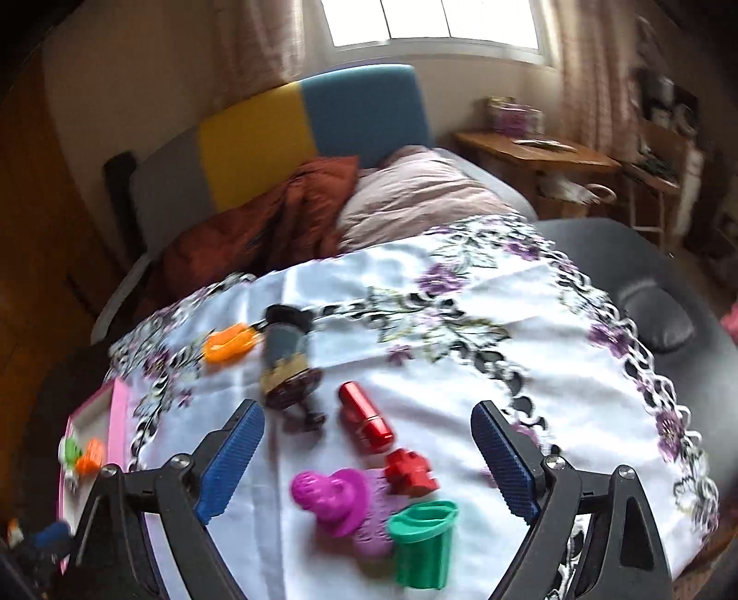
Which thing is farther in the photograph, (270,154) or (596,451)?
(270,154)

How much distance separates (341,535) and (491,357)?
209mm

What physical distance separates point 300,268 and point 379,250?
0.125 meters

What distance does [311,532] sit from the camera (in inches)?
6.91

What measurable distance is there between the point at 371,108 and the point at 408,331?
777 mm

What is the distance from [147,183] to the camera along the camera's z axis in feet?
2.348

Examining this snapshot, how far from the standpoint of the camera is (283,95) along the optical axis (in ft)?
2.124

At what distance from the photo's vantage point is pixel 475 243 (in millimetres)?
395

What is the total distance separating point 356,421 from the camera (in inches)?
8.98

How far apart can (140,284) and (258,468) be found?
38.65 inches

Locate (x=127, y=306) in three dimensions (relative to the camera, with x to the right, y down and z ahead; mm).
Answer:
(-826, -58, 717)

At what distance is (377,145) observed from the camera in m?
0.760

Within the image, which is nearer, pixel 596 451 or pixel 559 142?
pixel 596 451

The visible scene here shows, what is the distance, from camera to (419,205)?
510mm

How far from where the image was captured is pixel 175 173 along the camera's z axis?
0.716m

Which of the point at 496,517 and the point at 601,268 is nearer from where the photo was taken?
the point at 496,517

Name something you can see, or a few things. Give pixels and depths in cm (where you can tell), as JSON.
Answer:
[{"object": "white floral cloth", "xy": [461, 369], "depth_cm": 26.0}, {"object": "red cylinder", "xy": [366, 417], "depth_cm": 22.3}, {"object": "rust-coloured jacket", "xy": [258, 235], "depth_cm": 61.4}, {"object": "green cup", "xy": [423, 542]}, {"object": "red block", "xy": [410, 471], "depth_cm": 17.1}, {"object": "wooden side table", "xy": [535, 153], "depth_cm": 65.0}]

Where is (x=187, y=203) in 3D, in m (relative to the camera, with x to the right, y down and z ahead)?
(-0.621, -0.412, 0.773)
